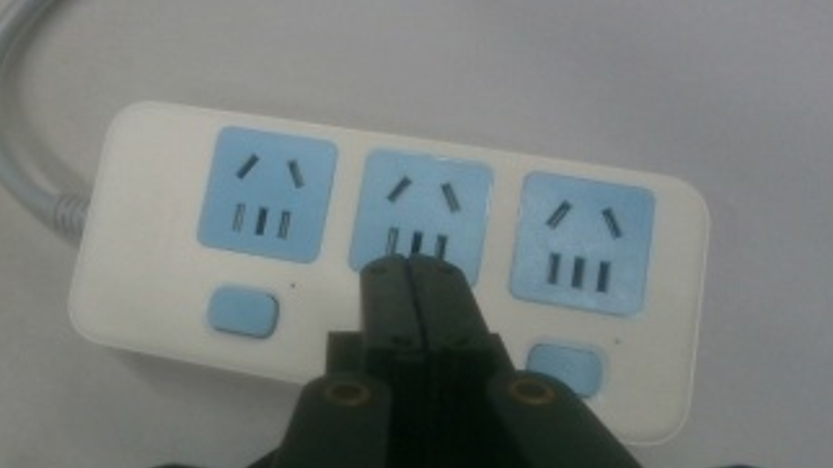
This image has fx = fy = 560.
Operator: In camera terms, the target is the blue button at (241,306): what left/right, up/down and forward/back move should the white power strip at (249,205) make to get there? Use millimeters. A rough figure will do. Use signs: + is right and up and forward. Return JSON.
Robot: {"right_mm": -1, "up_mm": -27, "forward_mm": -5}
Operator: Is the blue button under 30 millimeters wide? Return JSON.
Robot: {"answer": true}
